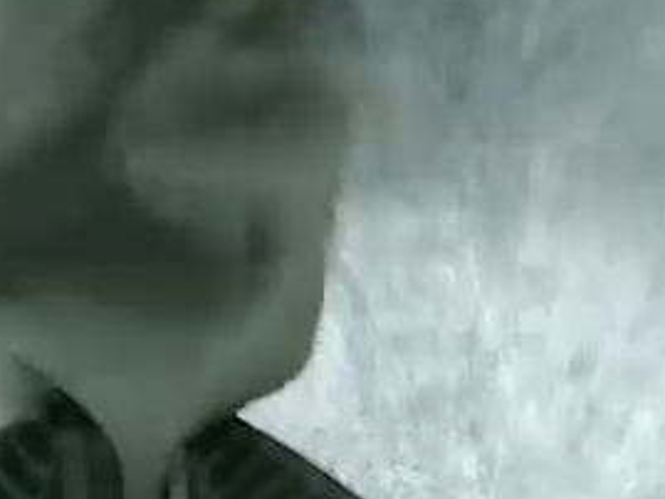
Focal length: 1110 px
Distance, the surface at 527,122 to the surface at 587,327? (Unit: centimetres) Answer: ~3.2 cm
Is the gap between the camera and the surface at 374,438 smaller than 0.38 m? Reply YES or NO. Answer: YES
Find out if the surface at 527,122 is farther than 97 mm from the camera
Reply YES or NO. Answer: YES
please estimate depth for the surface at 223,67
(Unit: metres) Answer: ~0.154 m
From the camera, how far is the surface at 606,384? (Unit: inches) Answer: ~6.8 in
